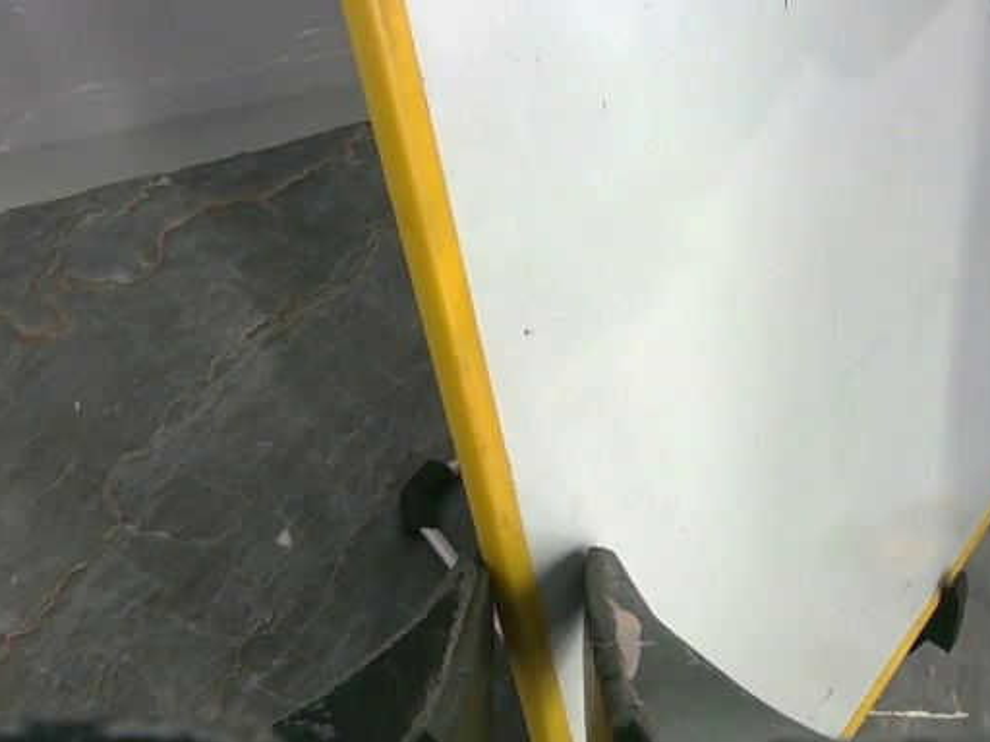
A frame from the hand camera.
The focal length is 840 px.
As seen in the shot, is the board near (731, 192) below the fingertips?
no
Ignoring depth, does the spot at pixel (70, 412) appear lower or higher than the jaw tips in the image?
higher
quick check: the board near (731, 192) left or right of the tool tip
right
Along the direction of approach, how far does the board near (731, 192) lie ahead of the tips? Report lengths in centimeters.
6.5
